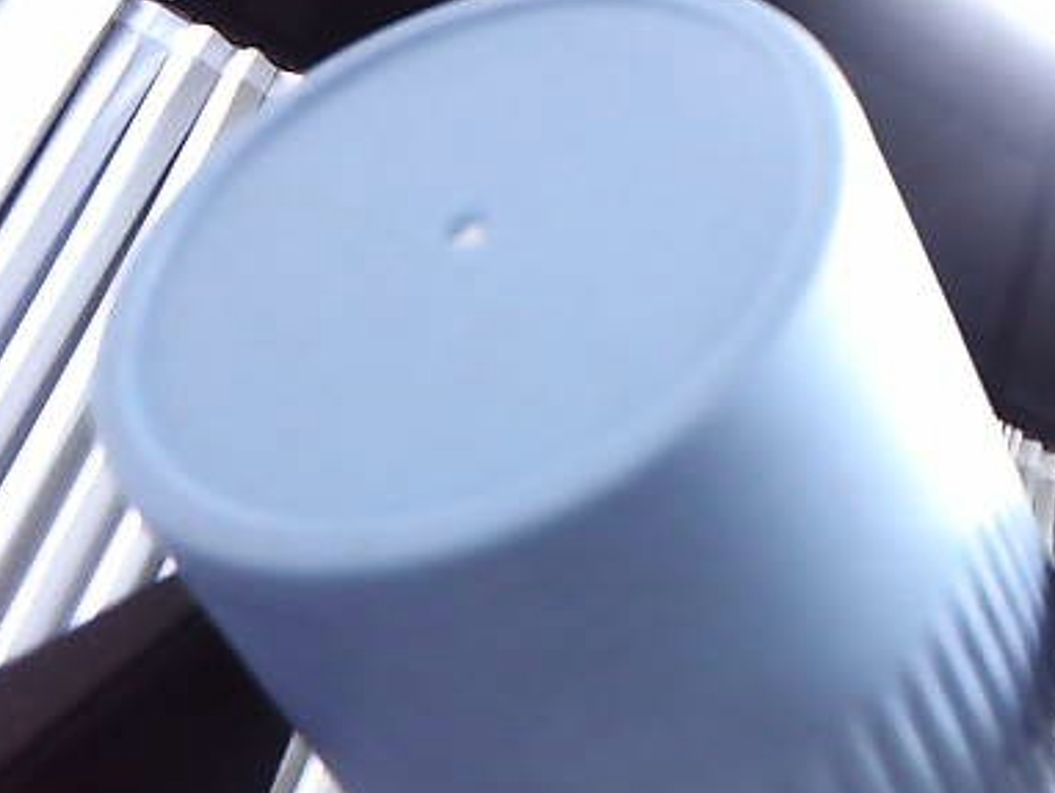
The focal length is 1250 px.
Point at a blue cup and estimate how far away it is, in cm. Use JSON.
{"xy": [595, 495], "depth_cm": 7.9}
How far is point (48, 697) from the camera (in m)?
0.088
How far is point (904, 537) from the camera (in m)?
0.093
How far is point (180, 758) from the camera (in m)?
0.100
